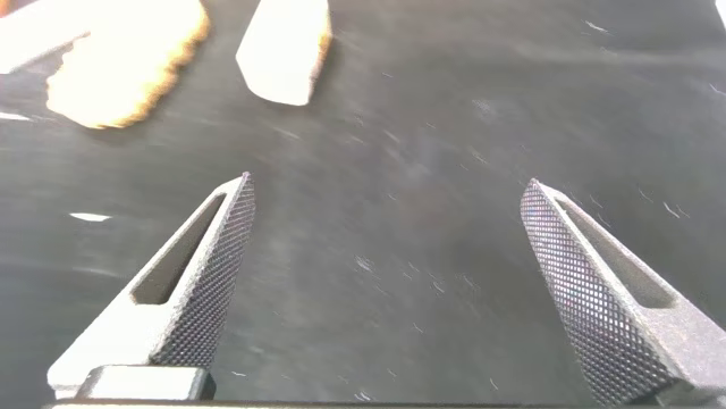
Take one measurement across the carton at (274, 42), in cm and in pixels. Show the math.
True size ≈ 6.7 cm
Edge pixels: (245, 33), (325, 59)
Size in the image = √((325 - 245)² + (59 - 33)²) = 84 px
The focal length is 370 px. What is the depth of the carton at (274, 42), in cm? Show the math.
Depth = focal length · true size / size in the image = 370 · 6.7 / 84 = 29.5 cm
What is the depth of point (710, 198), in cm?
25.1
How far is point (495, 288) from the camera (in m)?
0.243
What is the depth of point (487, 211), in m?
0.260
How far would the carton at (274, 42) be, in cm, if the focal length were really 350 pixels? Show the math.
Depth = focal length · true size / size in the image = 350 · 6.7 / 84 = 27.9 cm
